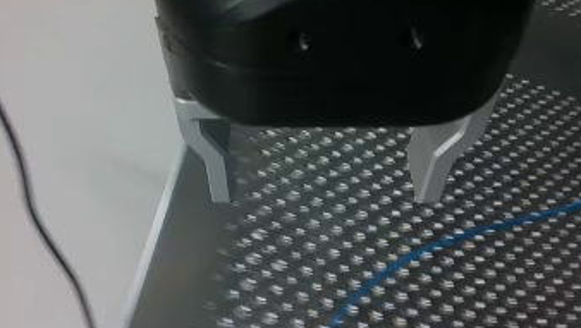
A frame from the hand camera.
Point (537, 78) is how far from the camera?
It's about 579 mm away.
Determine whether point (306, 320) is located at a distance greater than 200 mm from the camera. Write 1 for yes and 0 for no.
1
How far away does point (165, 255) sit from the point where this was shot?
Close to 367 mm.
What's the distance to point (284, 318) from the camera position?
I'd estimate 371 mm.
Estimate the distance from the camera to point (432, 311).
Estimated at 411 mm.
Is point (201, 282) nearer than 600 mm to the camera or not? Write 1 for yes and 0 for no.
1
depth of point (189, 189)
It's roughly 394 mm from the lens.
